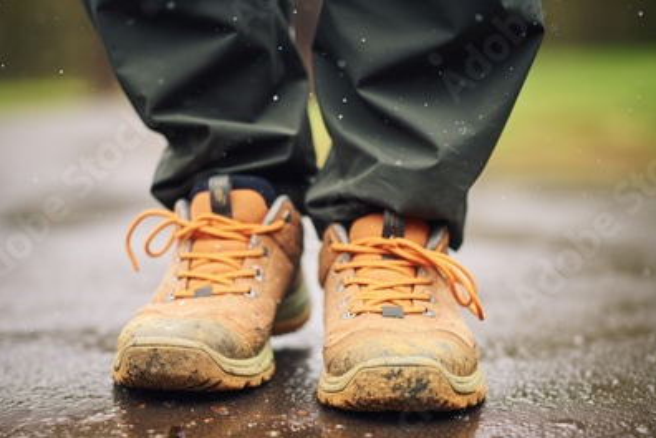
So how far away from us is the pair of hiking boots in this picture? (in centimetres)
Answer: 92.1
